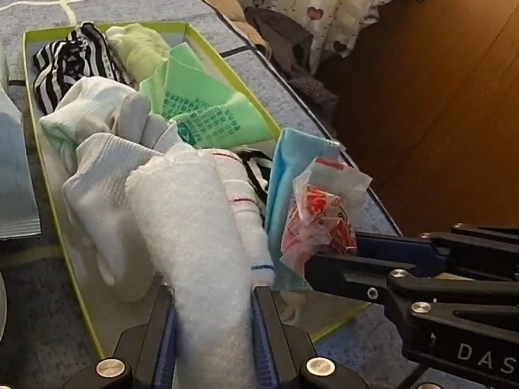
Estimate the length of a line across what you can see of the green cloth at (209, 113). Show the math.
Actual span ≈ 7.1 cm
Edges: (159, 67), (242, 144)
Span in the image = sqrt((242 - 159)^2 + (144 - 67)^2) = 113 px
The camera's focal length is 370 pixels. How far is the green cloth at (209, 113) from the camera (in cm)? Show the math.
Depth = focal length * actual span / span in the image = 370 * 7.1 / 113 = 23.2 cm
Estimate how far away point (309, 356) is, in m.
0.083
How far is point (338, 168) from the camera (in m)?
0.173
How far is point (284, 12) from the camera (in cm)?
83.1
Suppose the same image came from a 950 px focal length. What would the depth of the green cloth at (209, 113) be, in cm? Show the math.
Depth = focal length * actual span / span in the image = 950 * 7.1 / 113 = 59.7 cm
